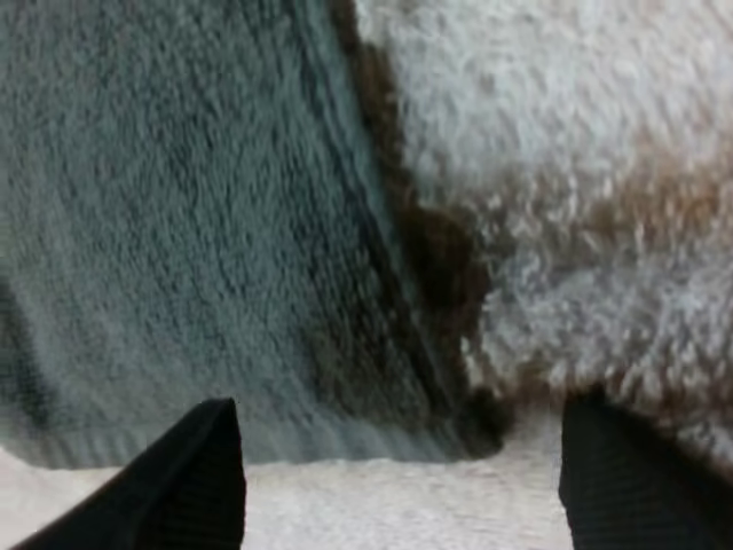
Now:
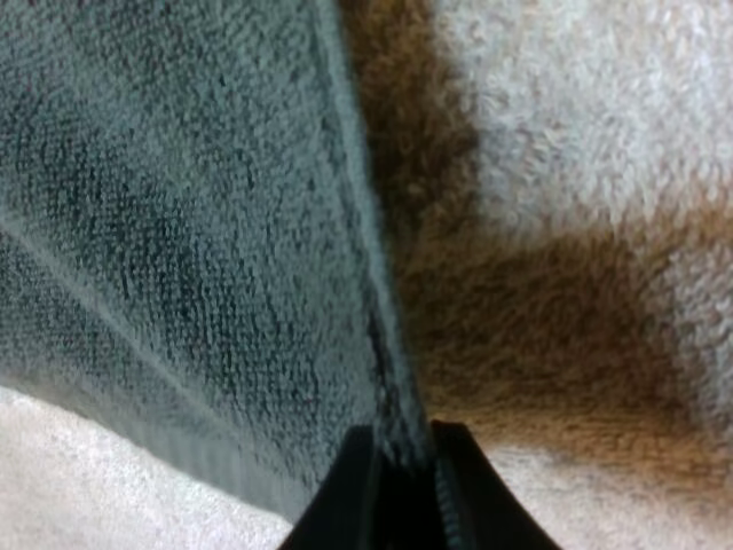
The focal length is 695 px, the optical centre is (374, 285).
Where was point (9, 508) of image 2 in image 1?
out of view
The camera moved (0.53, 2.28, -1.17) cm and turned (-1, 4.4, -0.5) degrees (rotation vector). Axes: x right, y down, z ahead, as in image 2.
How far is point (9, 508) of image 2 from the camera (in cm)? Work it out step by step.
In image 1: out of view, so can't triangulate
Depth: about 31.4 cm
